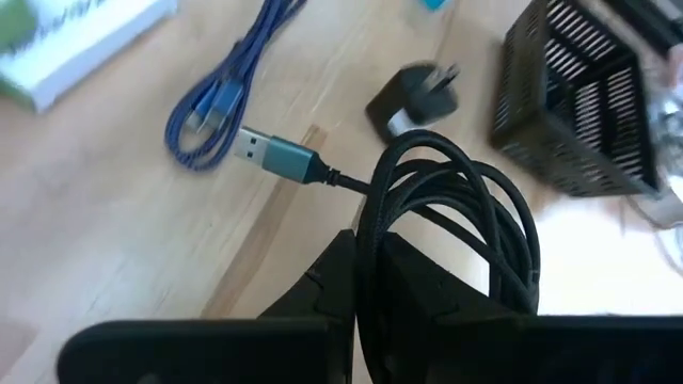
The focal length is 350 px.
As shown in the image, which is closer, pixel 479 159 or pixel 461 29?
pixel 479 159

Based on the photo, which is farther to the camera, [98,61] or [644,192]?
[644,192]

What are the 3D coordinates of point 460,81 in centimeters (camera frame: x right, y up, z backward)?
(9.1, 8.1, -26.0)

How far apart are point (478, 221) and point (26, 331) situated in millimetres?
158

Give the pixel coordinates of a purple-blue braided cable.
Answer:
(219, 96)

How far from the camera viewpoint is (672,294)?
28.7cm

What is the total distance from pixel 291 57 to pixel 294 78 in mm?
14

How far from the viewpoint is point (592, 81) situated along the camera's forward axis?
1.011ft

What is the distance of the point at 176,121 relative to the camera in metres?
0.15

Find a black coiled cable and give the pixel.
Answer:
(372, 230)

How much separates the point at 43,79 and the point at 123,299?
8.7 cm

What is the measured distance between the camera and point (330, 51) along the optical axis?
21.4cm

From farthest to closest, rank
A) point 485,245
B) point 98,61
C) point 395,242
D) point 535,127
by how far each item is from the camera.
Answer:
point 535,127, point 98,61, point 485,245, point 395,242

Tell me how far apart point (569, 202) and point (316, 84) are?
0.709 feet

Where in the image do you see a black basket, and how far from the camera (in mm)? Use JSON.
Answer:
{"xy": [582, 96], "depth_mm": 310}

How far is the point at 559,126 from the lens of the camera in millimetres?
201

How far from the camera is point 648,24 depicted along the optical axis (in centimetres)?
43.7

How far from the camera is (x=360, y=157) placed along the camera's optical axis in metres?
0.20

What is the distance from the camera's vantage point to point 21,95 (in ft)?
0.42

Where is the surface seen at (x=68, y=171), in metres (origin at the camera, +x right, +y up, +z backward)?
(-0.107, 0.007, -0.135)
